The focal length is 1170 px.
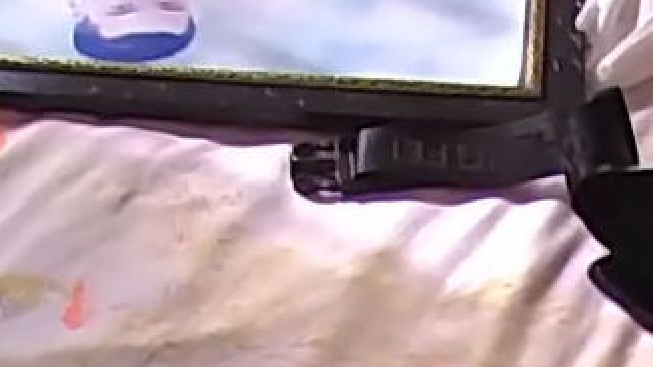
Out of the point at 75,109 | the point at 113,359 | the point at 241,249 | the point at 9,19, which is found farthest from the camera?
the point at 9,19

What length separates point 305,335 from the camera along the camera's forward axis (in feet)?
2.06

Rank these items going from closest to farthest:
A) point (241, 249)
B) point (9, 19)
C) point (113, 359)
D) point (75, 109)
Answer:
point (113, 359)
point (241, 249)
point (75, 109)
point (9, 19)

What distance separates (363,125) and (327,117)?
0.080 feet

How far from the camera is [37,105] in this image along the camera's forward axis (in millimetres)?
791

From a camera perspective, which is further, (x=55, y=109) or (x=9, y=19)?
(x=9, y=19)

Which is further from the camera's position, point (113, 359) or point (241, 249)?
point (241, 249)

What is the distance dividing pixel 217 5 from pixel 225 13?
0.01 m

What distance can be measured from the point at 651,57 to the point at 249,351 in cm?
37.9

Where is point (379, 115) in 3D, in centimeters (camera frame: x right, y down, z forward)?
(3.4, -4.4, 76.2)

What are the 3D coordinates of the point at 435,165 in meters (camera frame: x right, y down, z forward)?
(0.068, -0.011, 0.735)

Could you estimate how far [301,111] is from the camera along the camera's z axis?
2.531 feet

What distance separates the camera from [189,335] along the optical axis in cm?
63.0

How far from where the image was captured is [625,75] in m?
0.81

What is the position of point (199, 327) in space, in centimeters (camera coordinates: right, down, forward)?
(-6.9, 7.8, 63.4)

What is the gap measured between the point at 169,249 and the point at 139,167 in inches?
2.94

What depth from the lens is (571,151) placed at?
654 millimetres

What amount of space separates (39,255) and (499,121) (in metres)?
0.30

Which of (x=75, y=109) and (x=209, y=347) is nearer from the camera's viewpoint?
(x=209, y=347)

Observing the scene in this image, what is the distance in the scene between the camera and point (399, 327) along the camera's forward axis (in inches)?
24.98

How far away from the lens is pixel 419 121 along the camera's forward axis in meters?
0.75

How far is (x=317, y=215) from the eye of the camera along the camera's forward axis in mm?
706

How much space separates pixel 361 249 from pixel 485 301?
2.95 inches
